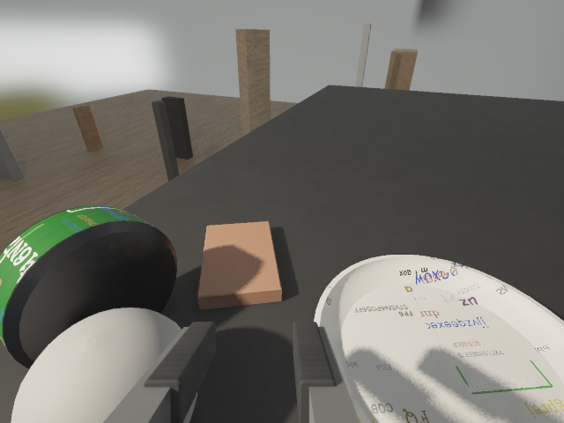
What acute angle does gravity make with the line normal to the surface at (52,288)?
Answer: 90 deg.
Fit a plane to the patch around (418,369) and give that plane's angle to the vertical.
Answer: 90 deg.
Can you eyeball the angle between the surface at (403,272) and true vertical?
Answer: 51 deg.
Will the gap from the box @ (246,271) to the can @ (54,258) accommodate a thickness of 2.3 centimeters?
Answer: No.
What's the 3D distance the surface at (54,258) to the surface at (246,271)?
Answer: 11.6 centimeters.
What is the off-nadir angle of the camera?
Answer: 58 deg.
